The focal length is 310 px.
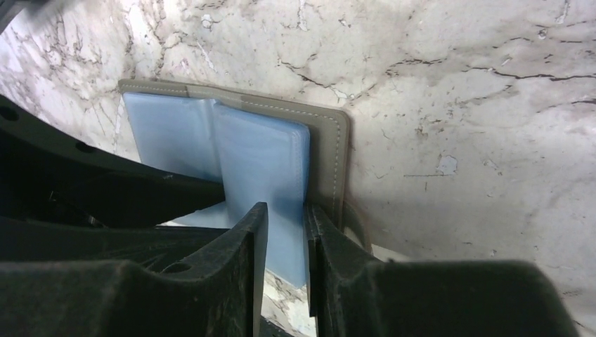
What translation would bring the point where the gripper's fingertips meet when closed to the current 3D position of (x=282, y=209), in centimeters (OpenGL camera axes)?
(-0.3, -0.2, -0.9)

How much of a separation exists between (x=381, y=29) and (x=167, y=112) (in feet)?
0.48

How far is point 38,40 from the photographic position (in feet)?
0.97

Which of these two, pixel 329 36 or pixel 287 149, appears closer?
pixel 329 36

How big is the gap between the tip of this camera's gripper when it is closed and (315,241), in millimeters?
53

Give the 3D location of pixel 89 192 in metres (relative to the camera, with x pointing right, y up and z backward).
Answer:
(-0.110, -0.012, -0.158)

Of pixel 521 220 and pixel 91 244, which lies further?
pixel 91 244

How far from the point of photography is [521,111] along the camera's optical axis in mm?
90

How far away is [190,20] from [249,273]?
135 millimetres

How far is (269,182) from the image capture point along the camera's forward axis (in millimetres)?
156

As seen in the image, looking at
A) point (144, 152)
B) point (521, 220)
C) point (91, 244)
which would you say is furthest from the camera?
point (144, 152)

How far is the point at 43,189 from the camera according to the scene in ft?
0.49

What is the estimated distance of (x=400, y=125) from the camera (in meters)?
0.11

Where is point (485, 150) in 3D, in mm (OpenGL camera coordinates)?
(61, 7, -100)

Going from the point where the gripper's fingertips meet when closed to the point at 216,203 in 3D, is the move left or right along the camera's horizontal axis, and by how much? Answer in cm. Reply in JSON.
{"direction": "left", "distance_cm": 4.6}

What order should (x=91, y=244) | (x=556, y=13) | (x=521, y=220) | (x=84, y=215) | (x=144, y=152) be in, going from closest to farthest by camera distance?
(x=556, y=13)
(x=521, y=220)
(x=91, y=244)
(x=84, y=215)
(x=144, y=152)

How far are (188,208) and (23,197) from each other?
77mm

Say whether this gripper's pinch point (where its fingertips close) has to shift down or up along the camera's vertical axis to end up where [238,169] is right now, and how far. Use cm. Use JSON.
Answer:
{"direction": "up", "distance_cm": 1.9}

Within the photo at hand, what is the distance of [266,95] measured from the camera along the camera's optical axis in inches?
5.80

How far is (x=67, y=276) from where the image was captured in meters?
0.03

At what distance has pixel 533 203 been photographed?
98 mm

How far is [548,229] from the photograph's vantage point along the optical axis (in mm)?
98

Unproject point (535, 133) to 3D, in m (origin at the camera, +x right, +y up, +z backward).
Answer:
(0.070, 0.011, -0.090)

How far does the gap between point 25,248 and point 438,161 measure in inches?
6.05

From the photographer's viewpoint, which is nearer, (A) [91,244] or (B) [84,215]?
(A) [91,244]

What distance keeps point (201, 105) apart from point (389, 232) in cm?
12.1

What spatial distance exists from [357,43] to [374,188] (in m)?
0.06
